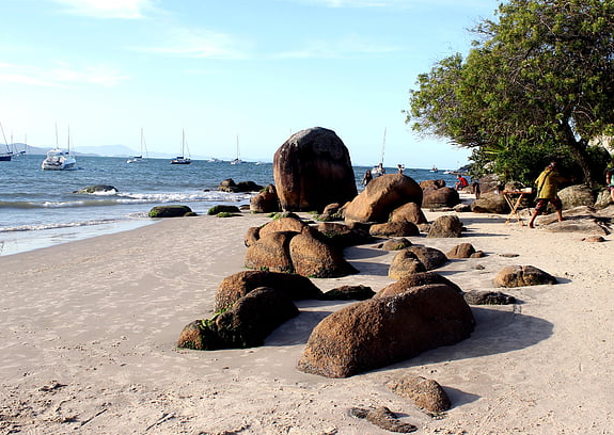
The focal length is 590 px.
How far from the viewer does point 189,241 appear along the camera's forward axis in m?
14.8

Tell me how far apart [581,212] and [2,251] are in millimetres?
14673

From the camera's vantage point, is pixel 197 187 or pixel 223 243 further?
pixel 197 187

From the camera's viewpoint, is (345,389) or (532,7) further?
(532,7)

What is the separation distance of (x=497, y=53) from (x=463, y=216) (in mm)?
4824

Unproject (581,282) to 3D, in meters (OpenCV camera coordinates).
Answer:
(3.81, 0.90, 8.29)

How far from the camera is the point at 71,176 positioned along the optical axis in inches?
2273

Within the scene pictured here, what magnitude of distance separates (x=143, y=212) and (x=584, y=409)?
2213 centimetres

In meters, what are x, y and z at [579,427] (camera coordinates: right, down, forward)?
(1.94, 1.49, 4.29)

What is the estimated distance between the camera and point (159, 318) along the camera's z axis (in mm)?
7651

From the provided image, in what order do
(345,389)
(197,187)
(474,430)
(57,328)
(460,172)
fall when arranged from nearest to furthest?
(474,430) → (345,389) → (57,328) → (197,187) → (460,172)

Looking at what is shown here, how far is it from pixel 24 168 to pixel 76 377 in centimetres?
7364

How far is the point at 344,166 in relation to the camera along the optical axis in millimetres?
20761

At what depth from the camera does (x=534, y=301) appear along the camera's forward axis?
24.0 feet

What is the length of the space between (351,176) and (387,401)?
656 inches

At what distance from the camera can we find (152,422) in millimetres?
4567

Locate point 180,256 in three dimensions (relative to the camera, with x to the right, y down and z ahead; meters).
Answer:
(-2.66, 0.82, 12.42)

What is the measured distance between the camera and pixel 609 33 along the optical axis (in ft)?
44.4

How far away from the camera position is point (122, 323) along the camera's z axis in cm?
743

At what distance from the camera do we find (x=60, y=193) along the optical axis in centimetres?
3488

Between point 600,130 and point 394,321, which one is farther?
point 600,130

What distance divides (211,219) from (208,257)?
8268 millimetres

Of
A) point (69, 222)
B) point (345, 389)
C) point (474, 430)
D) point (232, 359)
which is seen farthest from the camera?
point (69, 222)
